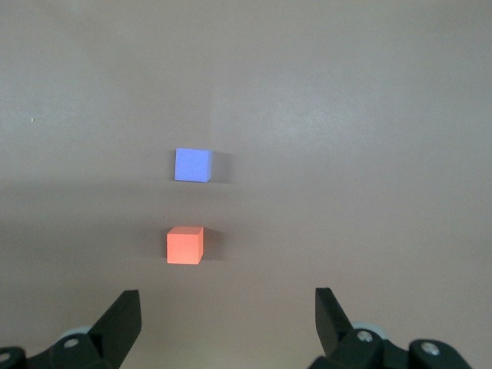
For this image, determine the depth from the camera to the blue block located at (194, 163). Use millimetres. 557mm
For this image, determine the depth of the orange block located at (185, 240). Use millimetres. 581mm
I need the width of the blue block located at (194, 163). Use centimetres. 7cm
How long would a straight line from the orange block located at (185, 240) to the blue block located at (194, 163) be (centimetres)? 15cm
